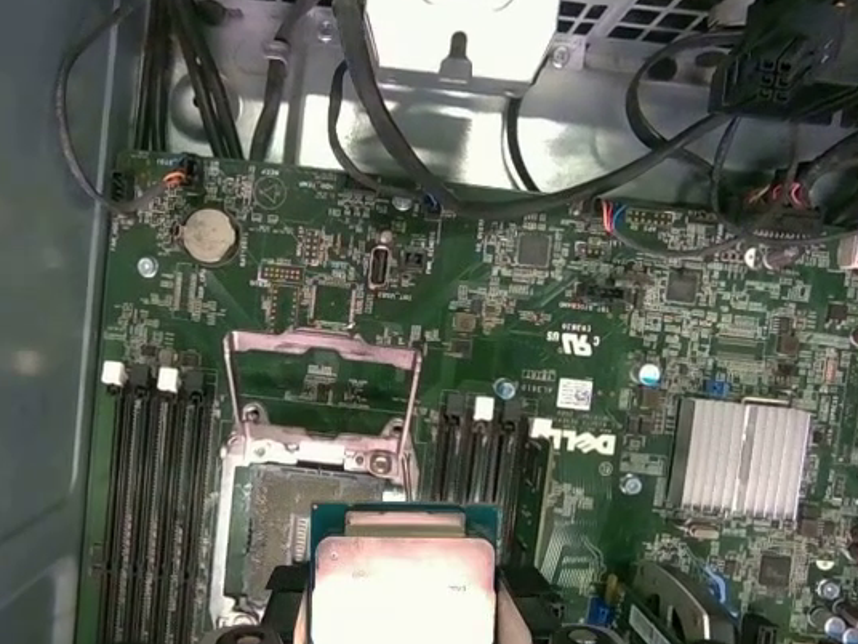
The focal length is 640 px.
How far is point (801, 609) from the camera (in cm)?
24.9
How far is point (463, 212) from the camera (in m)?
0.226
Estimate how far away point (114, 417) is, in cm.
24.5
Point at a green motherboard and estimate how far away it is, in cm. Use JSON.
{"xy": [591, 338], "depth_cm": 24.5}
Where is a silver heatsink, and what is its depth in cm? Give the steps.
Position in the image: (741, 454)
Endpoints: (674, 450), (804, 467)
Size in pixels = √((804 − 674)² + (467 − 450)²) = 131 px
Actual size ≈ 4.8 cm
Distance = focal length × actual size ÷ size in pixels = 640 × 4.8 ÷ 131 = 23.5 cm
